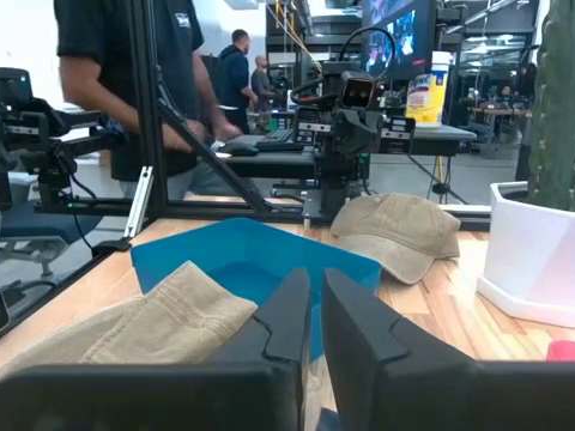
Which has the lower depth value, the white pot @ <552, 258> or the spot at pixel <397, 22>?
white pot @ <552, 258>
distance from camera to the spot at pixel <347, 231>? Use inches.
24.9
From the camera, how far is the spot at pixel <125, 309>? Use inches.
10.0
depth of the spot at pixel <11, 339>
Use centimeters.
40.9
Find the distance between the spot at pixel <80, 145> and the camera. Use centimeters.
82.6
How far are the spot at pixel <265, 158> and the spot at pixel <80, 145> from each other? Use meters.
0.507
